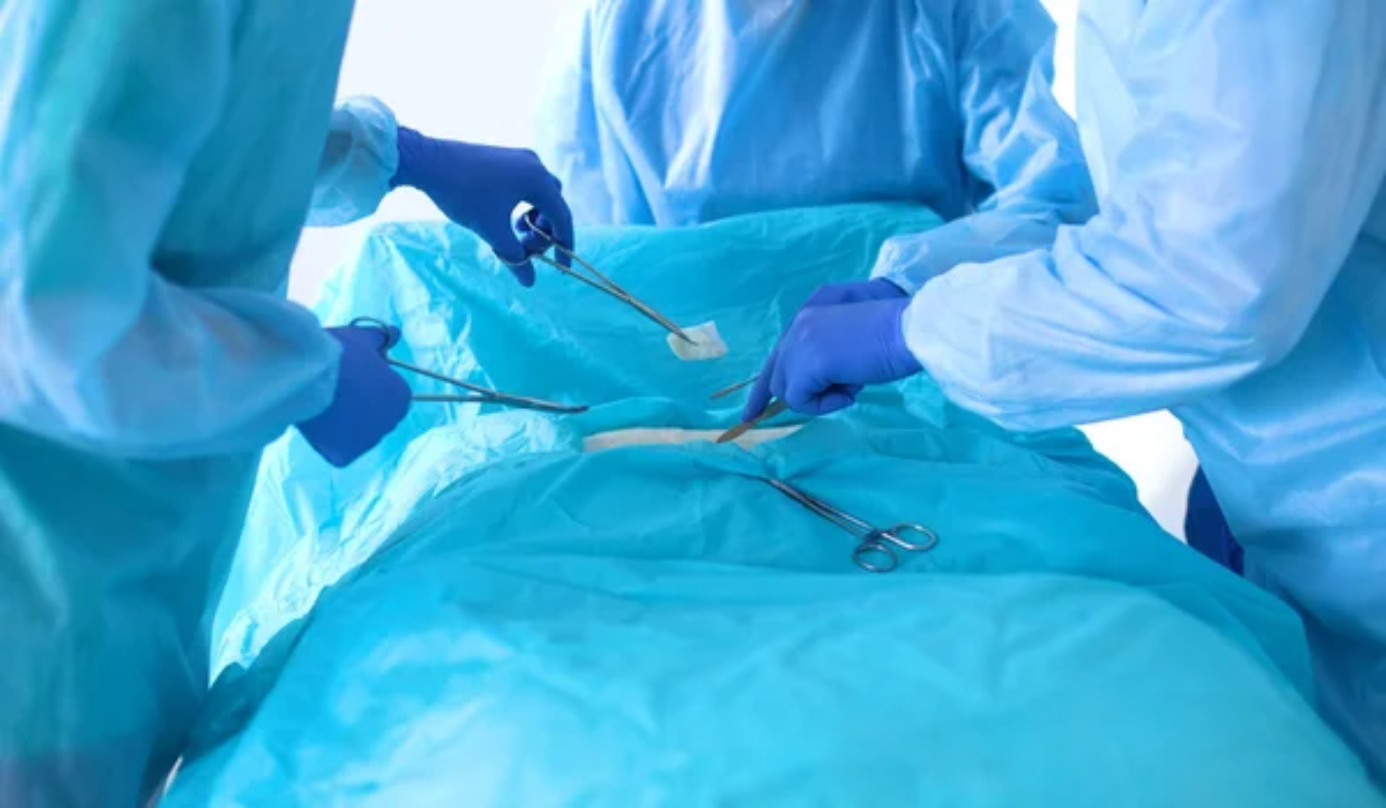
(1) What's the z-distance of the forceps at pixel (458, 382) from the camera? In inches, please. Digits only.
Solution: 47.4
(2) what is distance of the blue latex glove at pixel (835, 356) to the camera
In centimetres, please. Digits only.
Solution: 117.0
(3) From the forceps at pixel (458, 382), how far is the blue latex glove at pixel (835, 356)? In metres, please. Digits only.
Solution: 0.244
